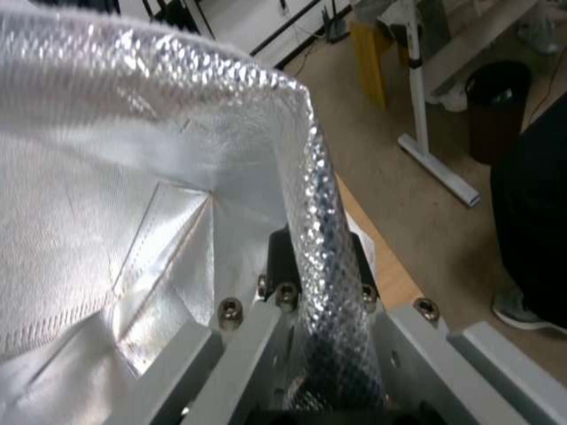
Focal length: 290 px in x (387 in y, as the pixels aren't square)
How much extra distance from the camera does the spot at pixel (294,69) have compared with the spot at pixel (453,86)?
1.13 metres
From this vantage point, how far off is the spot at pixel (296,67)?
2.63 metres
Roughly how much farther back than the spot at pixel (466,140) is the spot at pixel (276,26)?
1.18 metres
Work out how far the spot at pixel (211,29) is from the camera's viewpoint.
2.37 metres
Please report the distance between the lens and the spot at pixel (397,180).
1.47 metres
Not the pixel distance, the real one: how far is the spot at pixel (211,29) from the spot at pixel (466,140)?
1.99 metres
